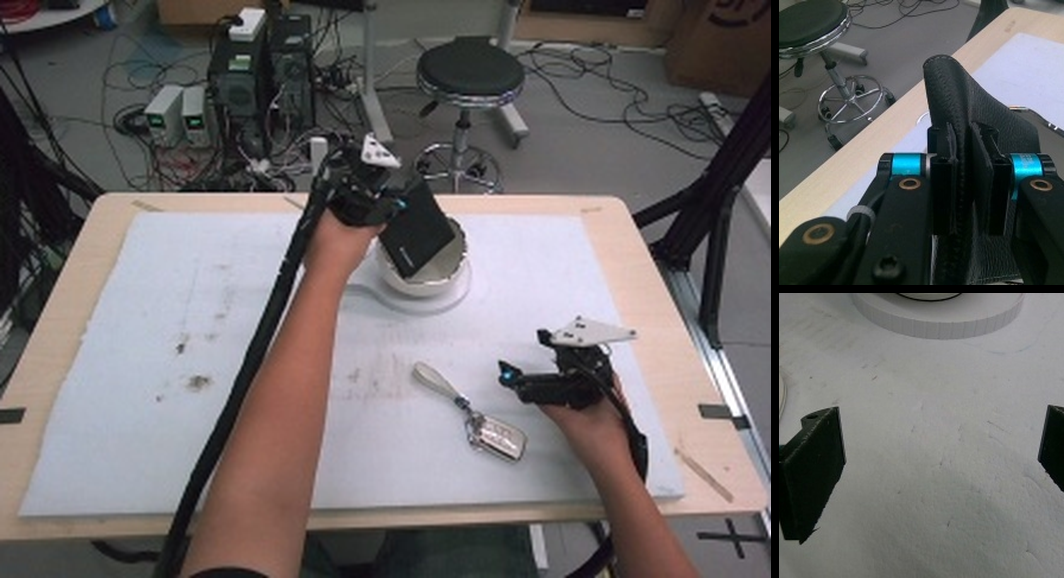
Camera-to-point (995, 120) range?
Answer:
14.2 cm
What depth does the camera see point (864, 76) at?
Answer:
136.2 cm
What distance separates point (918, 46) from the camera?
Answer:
155.1 cm
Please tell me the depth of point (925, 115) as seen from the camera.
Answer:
35.7 cm
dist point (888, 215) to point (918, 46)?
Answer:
160.2 cm
